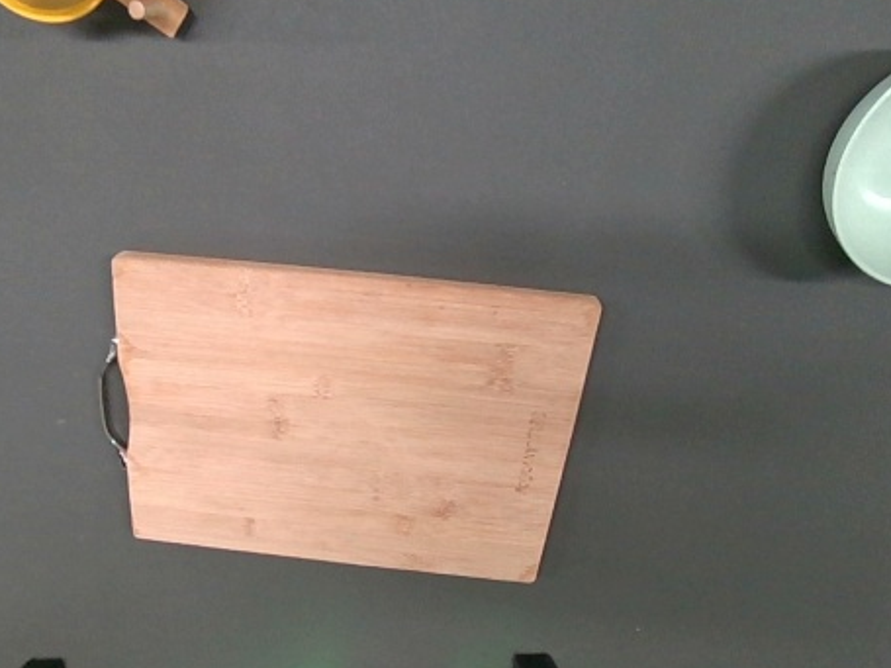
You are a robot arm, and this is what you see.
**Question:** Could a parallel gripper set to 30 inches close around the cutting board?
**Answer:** yes

